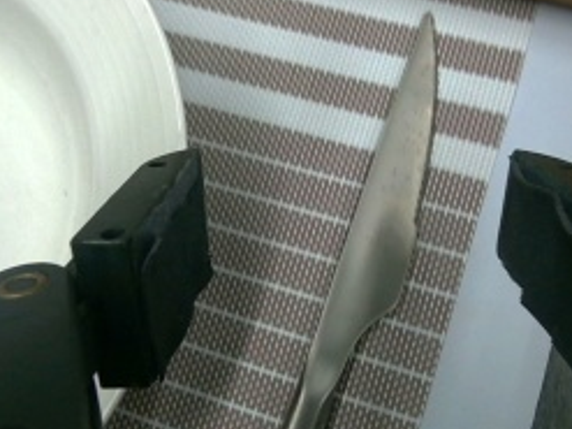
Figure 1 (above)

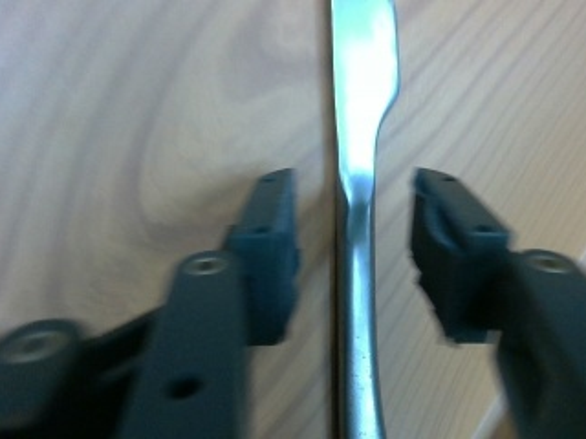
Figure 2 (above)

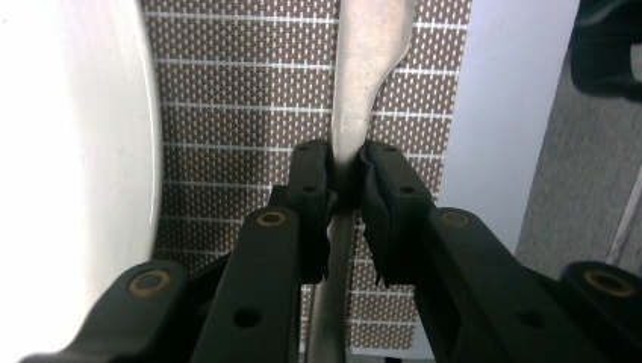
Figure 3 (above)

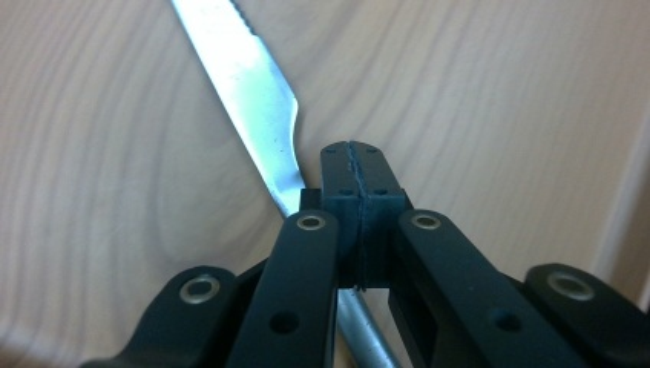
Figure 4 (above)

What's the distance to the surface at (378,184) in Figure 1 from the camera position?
Around 15.9 centimetres
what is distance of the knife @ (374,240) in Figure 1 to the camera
Around 15.6 centimetres
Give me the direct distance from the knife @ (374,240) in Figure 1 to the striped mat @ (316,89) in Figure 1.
Around 5.4 centimetres
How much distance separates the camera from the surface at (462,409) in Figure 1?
Around 14.9 centimetres
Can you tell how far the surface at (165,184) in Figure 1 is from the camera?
Around 9.0 centimetres
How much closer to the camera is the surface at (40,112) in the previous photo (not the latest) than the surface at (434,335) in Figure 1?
5.1 centimetres
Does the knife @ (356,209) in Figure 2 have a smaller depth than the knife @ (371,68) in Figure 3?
No
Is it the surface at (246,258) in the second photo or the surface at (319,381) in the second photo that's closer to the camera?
The surface at (246,258) in the second photo
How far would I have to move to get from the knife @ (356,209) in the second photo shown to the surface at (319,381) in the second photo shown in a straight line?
Around 5.4 centimetres
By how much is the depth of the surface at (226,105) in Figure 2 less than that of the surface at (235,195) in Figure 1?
5.8 centimetres
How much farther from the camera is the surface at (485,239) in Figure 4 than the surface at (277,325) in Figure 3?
6.9 centimetres
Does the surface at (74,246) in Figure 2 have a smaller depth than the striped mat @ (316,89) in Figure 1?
Yes
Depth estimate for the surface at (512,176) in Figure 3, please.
Around 11.1 centimetres
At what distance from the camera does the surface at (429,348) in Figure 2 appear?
Around 13.4 centimetres
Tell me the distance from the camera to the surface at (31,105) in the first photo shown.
Around 17.5 centimetres
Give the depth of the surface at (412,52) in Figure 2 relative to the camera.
Around 12.4 centimetres
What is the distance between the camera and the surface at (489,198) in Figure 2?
Around 13.6 centimetres
